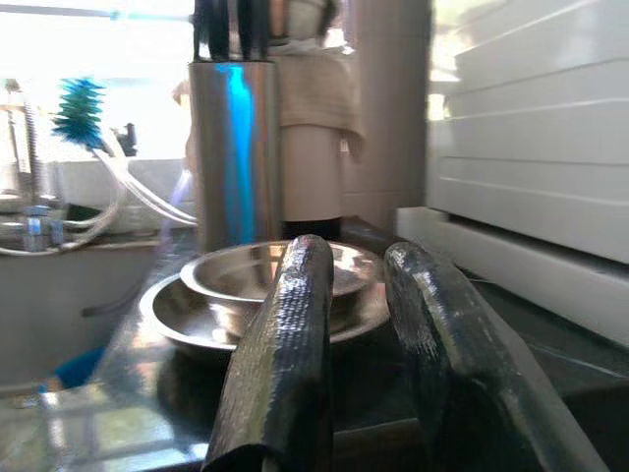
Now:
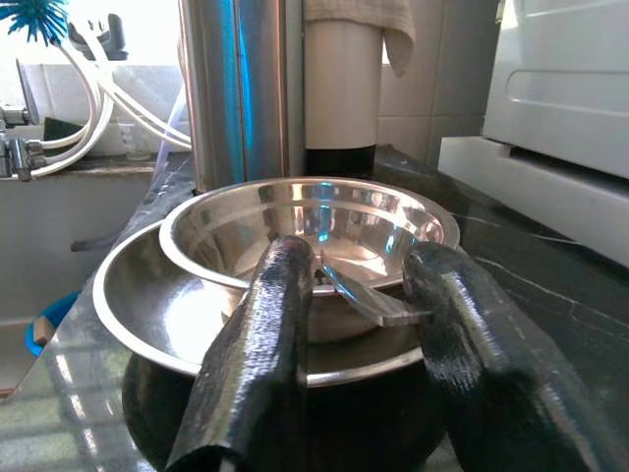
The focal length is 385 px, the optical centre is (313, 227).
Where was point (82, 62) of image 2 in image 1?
[106, 158]
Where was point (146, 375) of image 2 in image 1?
[178, 371]
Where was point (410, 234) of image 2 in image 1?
[355, 274]
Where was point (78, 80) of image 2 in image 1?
[100, 172]
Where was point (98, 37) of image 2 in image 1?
[118, 140]
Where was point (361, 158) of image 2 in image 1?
[330, 227]
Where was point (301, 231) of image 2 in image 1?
hidden
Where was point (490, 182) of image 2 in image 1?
[435, 242]
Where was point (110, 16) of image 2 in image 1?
[128, 124]
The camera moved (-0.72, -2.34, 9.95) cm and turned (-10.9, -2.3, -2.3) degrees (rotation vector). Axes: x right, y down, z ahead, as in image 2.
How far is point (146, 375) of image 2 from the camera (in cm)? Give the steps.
In image 1: (178, 371)
Lens distortion: small
With the camera's turn undone = (178, 371) rotated by (10.9, 2.3, 2.3) degrees = (197, 286)
Parallax in y = 286 - 375 = -89 px
Pixels from centre = 286 - 227 = 59 px
Depth = (focal length · move down - pixels from centre · move ahead) / parallax = (385 · (-2.34) - 59 · 9.95) / (-89) = (-900.9 - 587.05) / (-89) = -1487.95 / (-89) = 16.7 cm
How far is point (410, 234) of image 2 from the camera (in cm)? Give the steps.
In image 1: (355, 274)
Lens distortion: small
With the camera's turn undone = (355, 274) rotated by (10.9, 2.3, 2.3) degrees = (370, 203)
Parallax in x = 370 - 410 = -40 px
Pixels from centre = 370 - 313 = 57 px
Depth = (focal length · move right - pixels from centre · move ahead) / parallax = (385 · (-0.72) - 57 · 9.95) / (-40) = (-277.2 - 567.15) / (-40) = -844.35 / (-40) = 21.1 cm
